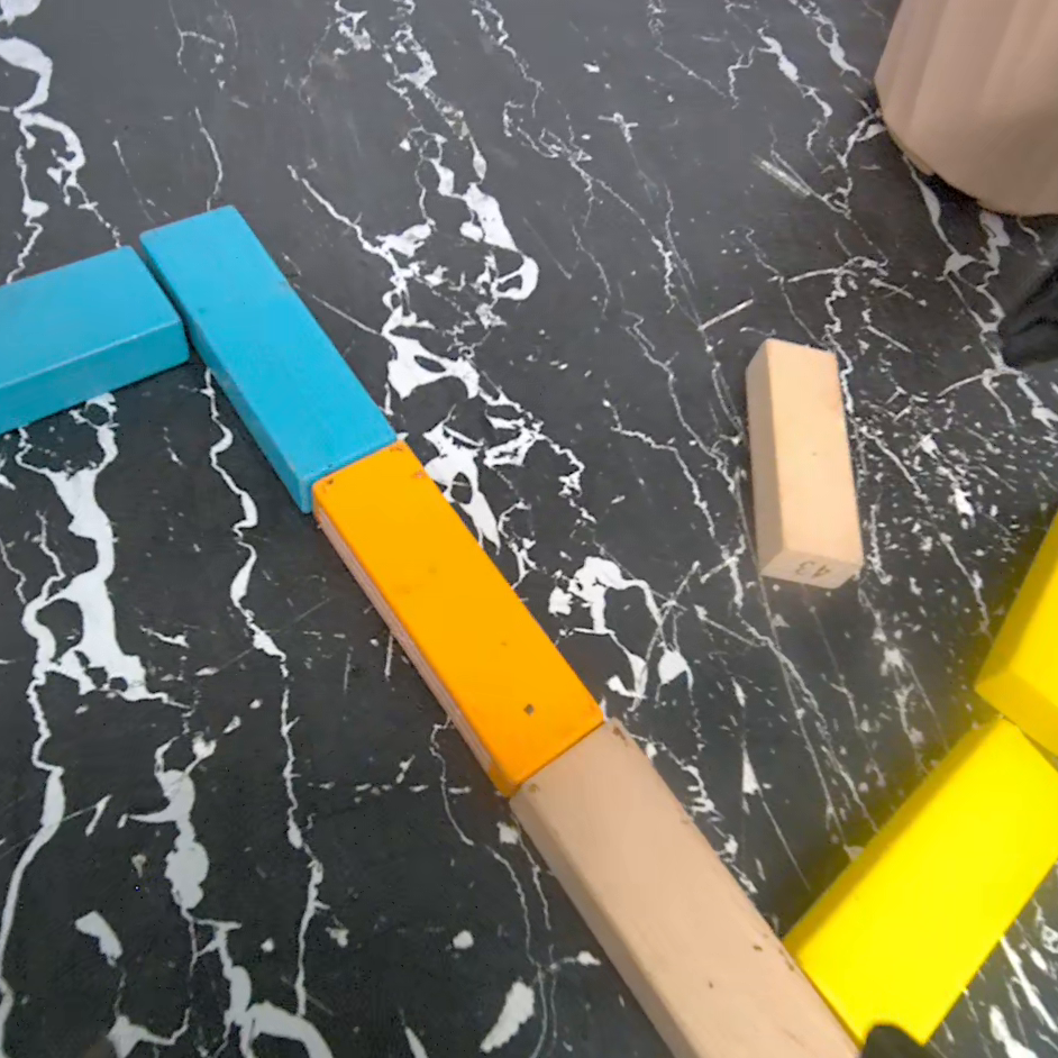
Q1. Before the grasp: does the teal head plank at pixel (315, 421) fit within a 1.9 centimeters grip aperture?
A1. no

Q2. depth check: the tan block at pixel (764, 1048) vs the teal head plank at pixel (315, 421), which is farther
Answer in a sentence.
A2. The teal head plank sits farther back.

